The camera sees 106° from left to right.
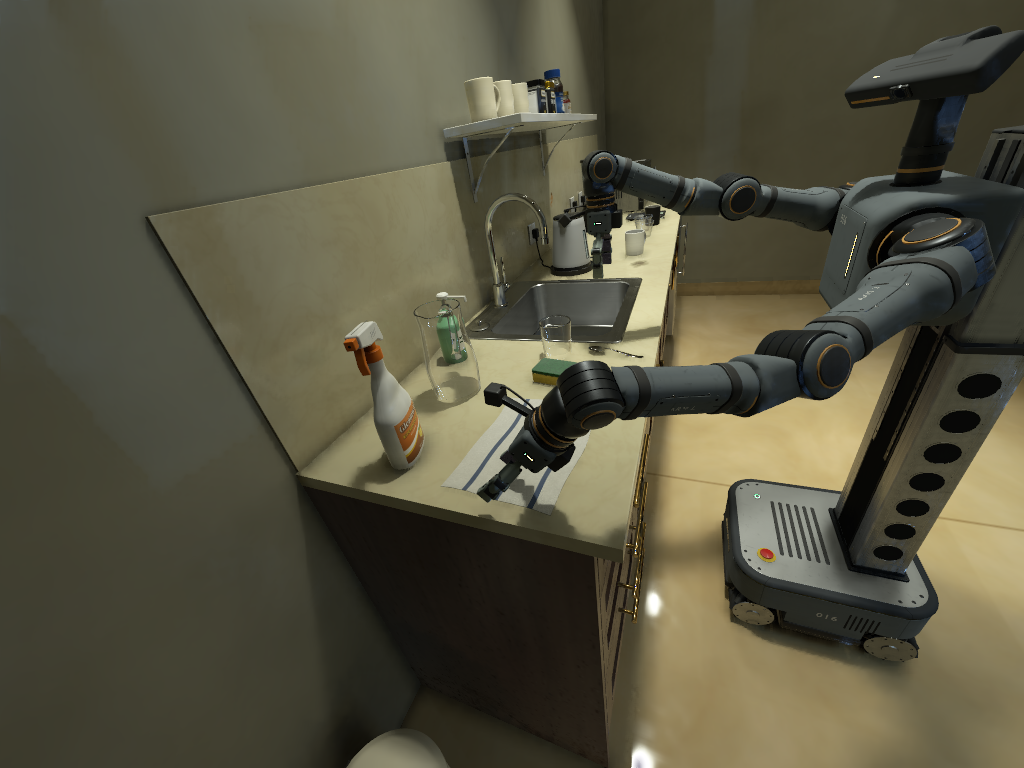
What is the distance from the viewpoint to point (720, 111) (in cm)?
281.8

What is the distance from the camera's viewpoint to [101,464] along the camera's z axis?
49.9 centimetres

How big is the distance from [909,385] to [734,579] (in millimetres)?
712

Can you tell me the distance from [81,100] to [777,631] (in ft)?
6.156

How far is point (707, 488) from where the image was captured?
1696 millimetres

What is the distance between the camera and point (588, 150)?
2.648 meters

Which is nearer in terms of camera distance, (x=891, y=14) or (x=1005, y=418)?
(x=1005, y=418)

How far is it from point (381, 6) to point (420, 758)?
160.9cm

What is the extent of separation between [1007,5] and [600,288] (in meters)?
3.048

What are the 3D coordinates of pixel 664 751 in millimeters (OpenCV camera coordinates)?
(396, 954, 1008)

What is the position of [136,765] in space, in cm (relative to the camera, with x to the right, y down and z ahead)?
(-53.8, 54.6, 55.6)

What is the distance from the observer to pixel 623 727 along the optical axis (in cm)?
106.1

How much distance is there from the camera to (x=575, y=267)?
1563mm

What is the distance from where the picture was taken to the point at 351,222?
2.728ft

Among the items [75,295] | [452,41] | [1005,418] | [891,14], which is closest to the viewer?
[75,295]

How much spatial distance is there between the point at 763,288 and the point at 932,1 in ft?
5.824

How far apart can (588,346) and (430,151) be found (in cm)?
69.5

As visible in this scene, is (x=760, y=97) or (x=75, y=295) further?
(x=760, y=97)

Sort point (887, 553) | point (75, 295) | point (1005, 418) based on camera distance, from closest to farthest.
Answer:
point (75, 295) < point (887, 553) < point (1005, 418)

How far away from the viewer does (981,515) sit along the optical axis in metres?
1.410

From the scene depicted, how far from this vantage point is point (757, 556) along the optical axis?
3.789 feet

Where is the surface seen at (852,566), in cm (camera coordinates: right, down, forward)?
(94.7, 50.8, 108.0)

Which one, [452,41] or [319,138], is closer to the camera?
[319,138]
